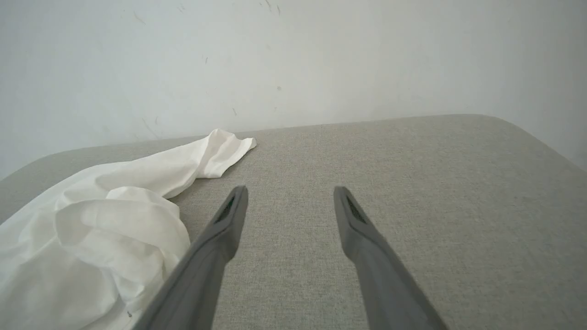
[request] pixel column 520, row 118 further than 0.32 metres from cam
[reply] yes
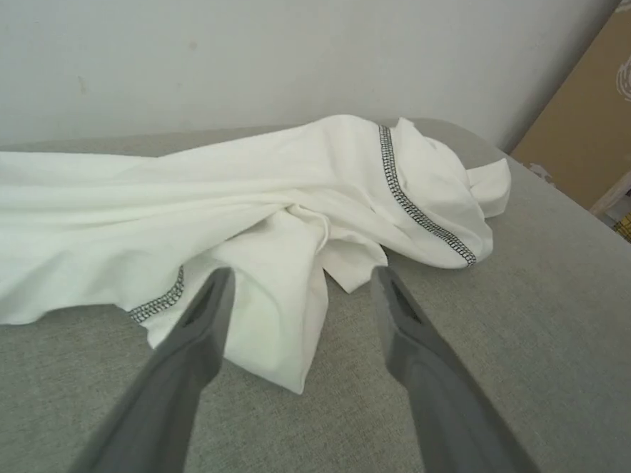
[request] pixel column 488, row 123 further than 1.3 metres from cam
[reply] no
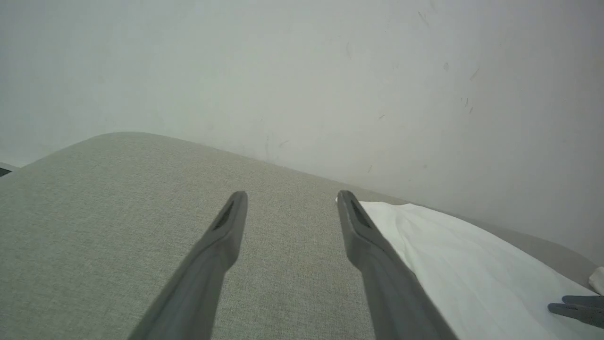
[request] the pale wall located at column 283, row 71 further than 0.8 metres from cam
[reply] no
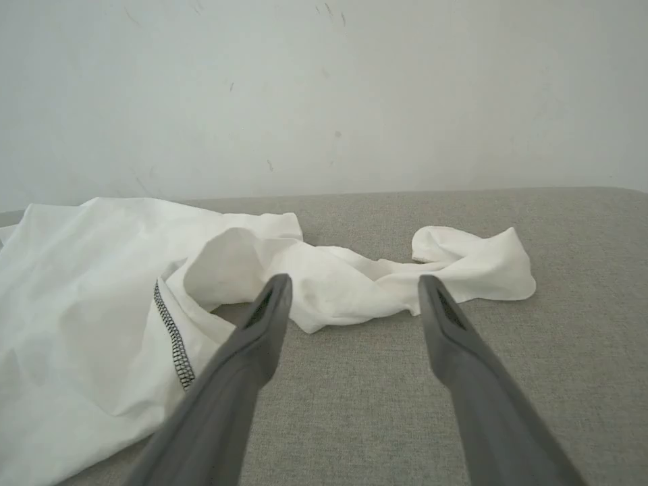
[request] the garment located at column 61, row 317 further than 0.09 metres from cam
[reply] yes
